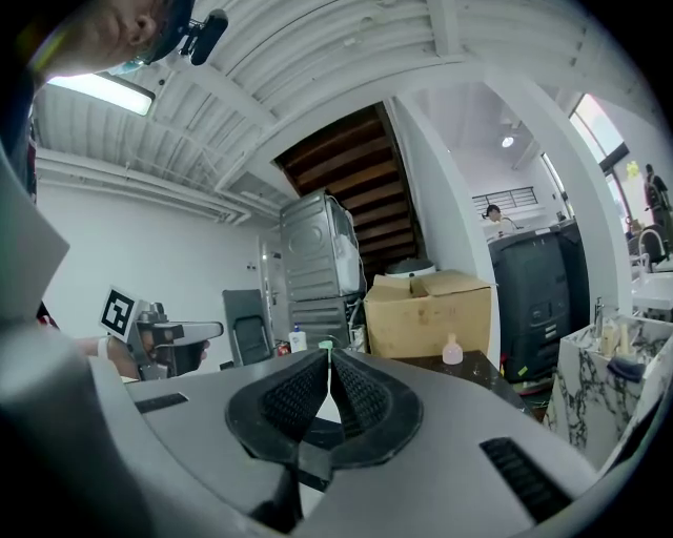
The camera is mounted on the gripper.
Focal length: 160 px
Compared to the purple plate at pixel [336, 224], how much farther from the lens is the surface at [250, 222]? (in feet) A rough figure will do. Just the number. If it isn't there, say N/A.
N/A

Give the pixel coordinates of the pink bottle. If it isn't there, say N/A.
[451, 350]

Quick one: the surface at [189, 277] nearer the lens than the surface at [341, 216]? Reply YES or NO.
NO

